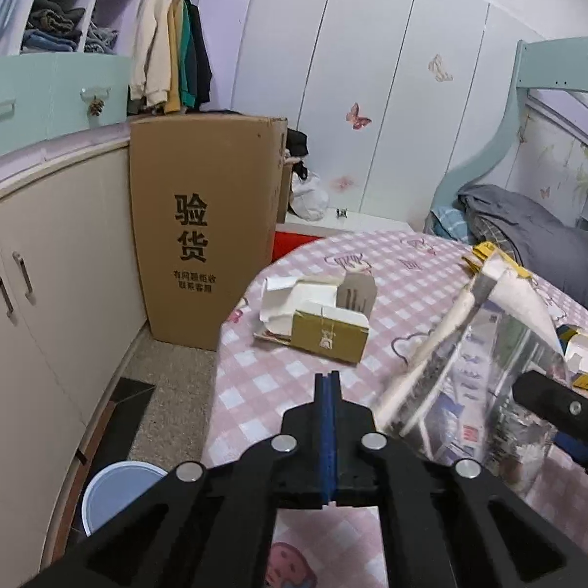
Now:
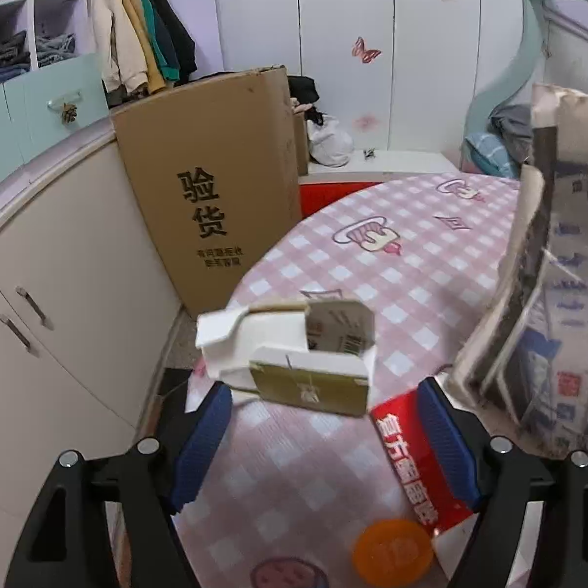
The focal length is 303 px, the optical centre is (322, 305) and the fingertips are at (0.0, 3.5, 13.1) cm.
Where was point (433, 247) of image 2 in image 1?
[394, 276]
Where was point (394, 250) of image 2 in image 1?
[367, 273]
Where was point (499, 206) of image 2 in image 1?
[447, 259]
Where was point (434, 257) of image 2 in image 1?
[394, 282]
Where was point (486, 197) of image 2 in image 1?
[437, 252]
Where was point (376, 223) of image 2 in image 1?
[355, 256]
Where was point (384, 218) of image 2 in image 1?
[361, 254]
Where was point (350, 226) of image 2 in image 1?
[337, 254]
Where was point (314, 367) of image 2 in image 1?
[337, 318]
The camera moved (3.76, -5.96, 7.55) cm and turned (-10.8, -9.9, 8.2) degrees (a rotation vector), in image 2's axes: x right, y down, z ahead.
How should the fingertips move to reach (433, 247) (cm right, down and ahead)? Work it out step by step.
Match in image 1: (394, 276)
Lens distortion: small
Corrected for the turn = (394, 276) rotated by (10.8, 9.9, -8.2) degrees = (447, 198)
Disparity in y = 198 − 247 = -49 px
Pixels from centre = 198 − 305 = -107 px
Depth = (focal length × move down − pixels from centre × move ahead) / disparity = (303 × (-5.96) − (-107) × 7.55) / (-49) = (-1805.88 − (-807.85)) / (-49) = -998.03 / (-49) = 20.4 cm
Right of the camera ≈ 7.9 cm
Down from the camera ≈ -4.1 cm
Offset = (right, down, depth) − fingertips = (7.9, -4.1, 20.4) − (0.0, 3.5, 13.1) = (7.9, -7.6, 7.3) cm
Would the fingertips close on that exact spot? no
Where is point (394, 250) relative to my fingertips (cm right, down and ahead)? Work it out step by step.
Match in image 1: (367, 273)
Lens distortion: small
Corrected for the turn = (367, 273) rotated by (10.8, 9.9, -8.2) degrees = (416, 200)
Disparity in y = 200 − 250 = -50 px
Pixels from centre = 200 − 305 = -105 px
Depth = (focal length × move down − pixels from centre × move ahead) / disparity = (303 × (-5.96) − (-105) × 7.55) / (-50) = (-1805.88 − (-792.75)) / (-50) = -1013.13 / (-50) = 20.3 cm
Right of the camera ≈ 5.0 cm
Down from the camera ≈ -3.8 cm
Offset = (right, down, depth) − fingertips = (5.0, -3.8, 20.3) − (0.0, 3.5, 13.1) = (5.0, -7.3, 7.2) cm
Would the fingertips close on that exact spot? no
